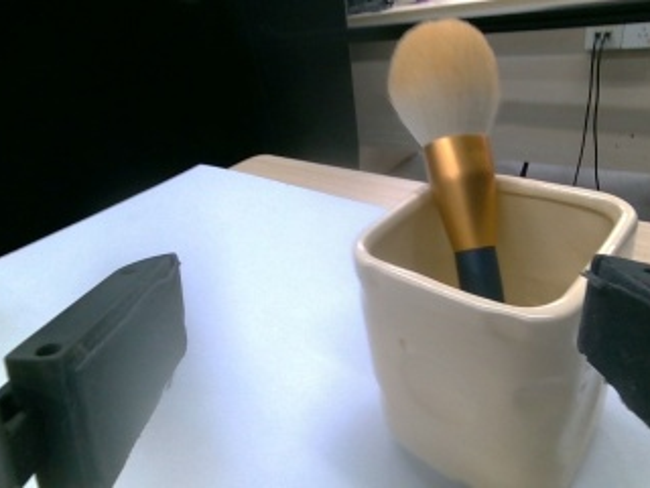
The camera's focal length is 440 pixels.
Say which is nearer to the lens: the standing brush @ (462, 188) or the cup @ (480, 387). the cup
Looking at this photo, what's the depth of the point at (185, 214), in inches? 19.6 in
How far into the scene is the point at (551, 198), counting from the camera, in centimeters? 17.2 cm
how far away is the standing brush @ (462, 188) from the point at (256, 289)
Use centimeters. 21.1 cm
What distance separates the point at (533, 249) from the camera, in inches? 7.4 in
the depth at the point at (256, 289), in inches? 13.6 in
